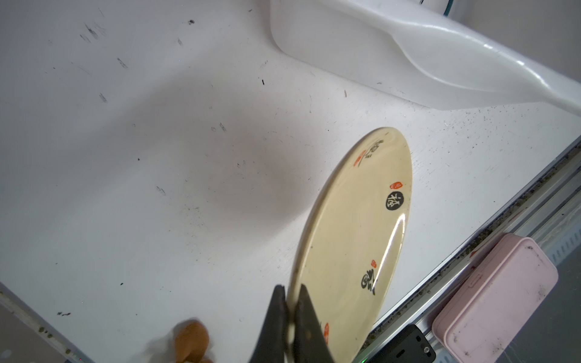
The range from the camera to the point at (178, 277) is 25.0 cm.
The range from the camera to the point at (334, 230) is 12.7 cm.
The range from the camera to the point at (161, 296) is 24.9 cm.
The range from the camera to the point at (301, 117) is 25.2 cm.
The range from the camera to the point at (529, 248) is 30.6 cm.
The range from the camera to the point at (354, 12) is 11.2 cm.
